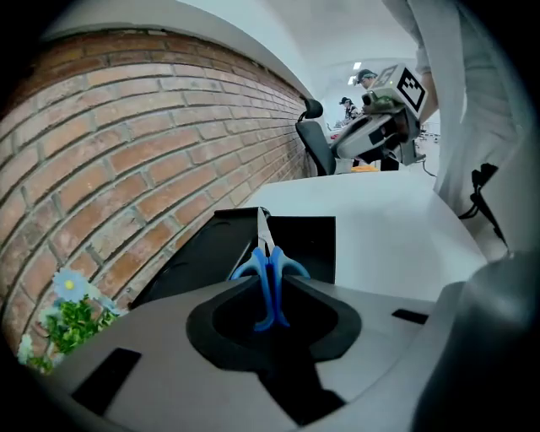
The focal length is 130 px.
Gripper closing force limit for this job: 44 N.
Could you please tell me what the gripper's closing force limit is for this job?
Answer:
The gripper's closing force limit is 44 N.
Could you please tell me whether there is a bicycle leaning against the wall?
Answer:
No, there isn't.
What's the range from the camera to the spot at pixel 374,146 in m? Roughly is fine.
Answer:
0.15 metres
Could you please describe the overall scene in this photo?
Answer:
A wide-angle view shows a pair of scissors with blue handles in front of a black, box-like object on a white surface. A brick-patterned wall runs along the left, with some flowers and green leaves near the lower corner. In the background there are a dark chair, other equipment and people wearing caps.
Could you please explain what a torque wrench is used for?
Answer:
A torque wrench is used to tighten a nut or bolt to a specific torque.
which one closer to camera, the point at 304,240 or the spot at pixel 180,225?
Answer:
The point at 304,240
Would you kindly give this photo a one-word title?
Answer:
Workspace
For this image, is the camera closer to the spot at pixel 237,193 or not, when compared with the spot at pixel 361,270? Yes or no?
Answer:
No
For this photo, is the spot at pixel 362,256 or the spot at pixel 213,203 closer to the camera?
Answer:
The spot at pixel 362,256
